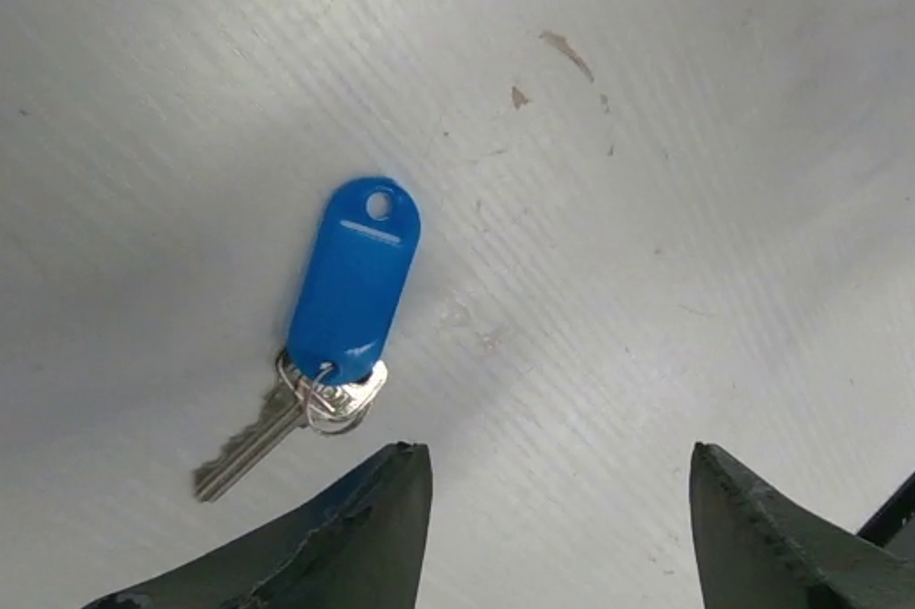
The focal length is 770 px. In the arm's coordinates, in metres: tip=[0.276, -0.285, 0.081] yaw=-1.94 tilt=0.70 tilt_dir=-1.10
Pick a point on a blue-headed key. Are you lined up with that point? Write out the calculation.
Blue-headed key: pixel (327, 364)
Where the gripper would land if lowered straight down: (446, 365)
Error right in the image ≈ -0.029 m
Error up in the image ≈ 0.007 m
Image right, in the arm's axes = (cos(yaw), sin(yaw)) = (cos(-1.94), sin(-1.94)) = (-0.361, -0.933)
Image up, in the arm's axes = (-sin(yaw), cos(yaw)) = (0.933, -0.361)
Move = error right · image right + error up · image up = -0.029 · (-0.361, -0.933) + 0.007 · (0.933, -0.361) = (0.017, 0.025) m
Goal = tip + move = (0.276, -0.285) + (0.017, 0.025) = (0.293, -0.260) m
Length of the move = √(0.017² + 0.025²) = 0.030 m
Lined up (within 0.02 m)? 0.030 ≥ 0.02, so no
